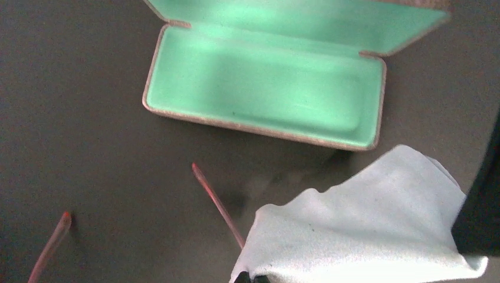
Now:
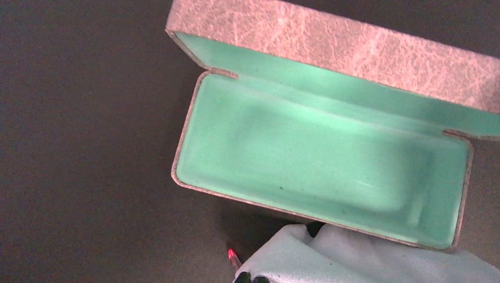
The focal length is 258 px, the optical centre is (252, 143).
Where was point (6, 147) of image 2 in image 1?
[24, 98]
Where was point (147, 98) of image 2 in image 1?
[129, 54]
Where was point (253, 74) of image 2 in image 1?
[201, 19]
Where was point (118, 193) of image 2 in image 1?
[108, 127]
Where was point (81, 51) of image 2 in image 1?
[78, 23]
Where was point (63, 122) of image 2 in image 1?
[66, 76]
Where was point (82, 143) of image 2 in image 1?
[81, 91]
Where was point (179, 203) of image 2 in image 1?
[156, 131]
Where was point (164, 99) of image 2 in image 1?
[142, 53]
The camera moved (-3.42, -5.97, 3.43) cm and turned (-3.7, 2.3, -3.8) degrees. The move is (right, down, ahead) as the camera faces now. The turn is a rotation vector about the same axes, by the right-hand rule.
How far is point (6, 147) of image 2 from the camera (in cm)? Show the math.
Same point in image 1: (24, 98)
Lens distortion: small
Corrected for the turn = (24, 98) rotated by (3.7, -2.3, 3.8) degrees = (5, 62)
Disparity in y = 62 − 147 = -85 px
Pixels from centre = 62 − 143 = -81 px
Depth = (focal length × move down − pixels from centre × move ahead) / disparity = (258 × (-5.97) − (-81) × 3.43) / (-85) = (-1540.26 − (-277.83)) / (-85) = -1262.43 / (-85) = 14.9 cm
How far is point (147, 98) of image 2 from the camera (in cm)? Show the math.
Same point in image 1: (129, 54)
Lens distortion: small
Corrected for the turn = (129, 54) rotated by (3.7, -2.3, 3.8) degrees = (120, 24)
Disparity in y = 24 − 98 = -74 px
Pixels from centre = 24 − 143 = -119 px
Depth = (focal length × move down − pixels from centre × move ahead) / disparity = (258 × (-5.97) − (-119) × 3.43) / (-74) = (-1540.26 − (-408.17)) / (-74) = -1132.09 / (-74) = 15.3 cm
